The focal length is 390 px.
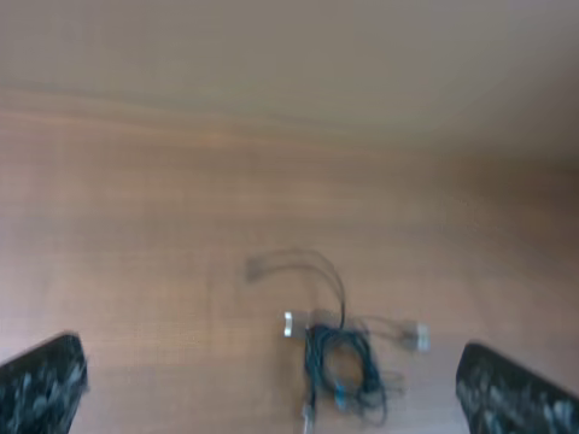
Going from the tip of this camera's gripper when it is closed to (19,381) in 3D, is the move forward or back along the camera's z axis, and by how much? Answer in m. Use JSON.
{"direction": "back", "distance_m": 0.026}

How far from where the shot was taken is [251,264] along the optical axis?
470 mm

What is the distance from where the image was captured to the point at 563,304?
22.90 inches

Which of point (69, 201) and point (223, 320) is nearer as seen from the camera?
point (223, 320)

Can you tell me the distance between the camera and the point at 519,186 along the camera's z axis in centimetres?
76.2

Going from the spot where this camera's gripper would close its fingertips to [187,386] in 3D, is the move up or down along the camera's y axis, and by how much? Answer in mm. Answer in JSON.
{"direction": "down", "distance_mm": 125}

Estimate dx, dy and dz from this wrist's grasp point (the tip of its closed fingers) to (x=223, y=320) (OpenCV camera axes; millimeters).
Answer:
(-66, 76, 320)

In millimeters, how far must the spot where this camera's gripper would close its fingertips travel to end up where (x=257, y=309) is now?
347

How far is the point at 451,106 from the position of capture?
72.1 cm

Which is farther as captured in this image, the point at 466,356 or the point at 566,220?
the point at 566,220

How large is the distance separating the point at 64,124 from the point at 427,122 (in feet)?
2.002

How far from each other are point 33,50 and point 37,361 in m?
0.573

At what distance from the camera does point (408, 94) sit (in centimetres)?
68.3

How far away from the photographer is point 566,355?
520 mm

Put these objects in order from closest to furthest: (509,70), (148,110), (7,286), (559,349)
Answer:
(7,286) < (559,349) < (148,110) < (509,70)

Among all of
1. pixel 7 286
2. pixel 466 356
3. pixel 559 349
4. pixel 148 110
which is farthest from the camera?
pixel 148 110

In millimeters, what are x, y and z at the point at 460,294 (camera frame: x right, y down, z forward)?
(231, 105, 535)

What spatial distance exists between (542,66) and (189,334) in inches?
28.57

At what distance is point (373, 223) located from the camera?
22.75 inches

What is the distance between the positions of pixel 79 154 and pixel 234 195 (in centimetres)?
21.0

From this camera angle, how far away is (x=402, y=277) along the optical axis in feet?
1.724

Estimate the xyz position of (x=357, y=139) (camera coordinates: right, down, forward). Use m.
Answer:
(0.122, -0.140, 0.708)

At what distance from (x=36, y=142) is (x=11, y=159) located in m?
0.040

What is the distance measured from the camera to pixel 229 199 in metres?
0.529

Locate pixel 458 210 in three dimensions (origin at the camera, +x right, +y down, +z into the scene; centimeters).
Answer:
(28.1, -1.1, 65.7)

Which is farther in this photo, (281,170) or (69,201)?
(281,170)

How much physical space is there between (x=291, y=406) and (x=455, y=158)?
1.897 feet
